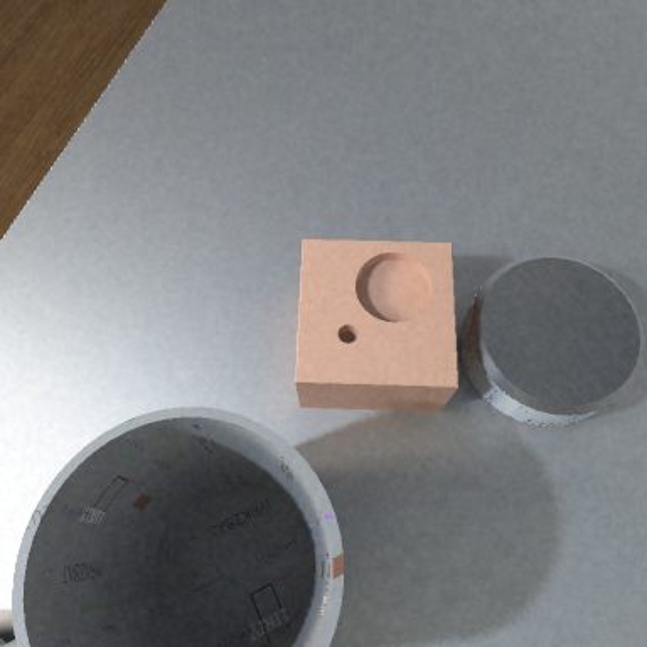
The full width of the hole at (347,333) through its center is 0.9 centimeters.
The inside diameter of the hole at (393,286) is 3.6 centimeters.
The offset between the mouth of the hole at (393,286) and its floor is 0.8 centimeters.
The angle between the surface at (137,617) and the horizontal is 85°.
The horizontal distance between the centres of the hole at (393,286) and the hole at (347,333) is 3.2 centimeters.
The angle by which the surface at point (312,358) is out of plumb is 90°.
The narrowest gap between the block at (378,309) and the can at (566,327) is 1.1 centimeters.
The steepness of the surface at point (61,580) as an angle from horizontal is 88°.
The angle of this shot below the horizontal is 69°.
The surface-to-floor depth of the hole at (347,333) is 1.0 centimeters.
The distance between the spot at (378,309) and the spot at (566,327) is 9.3 centimeters.
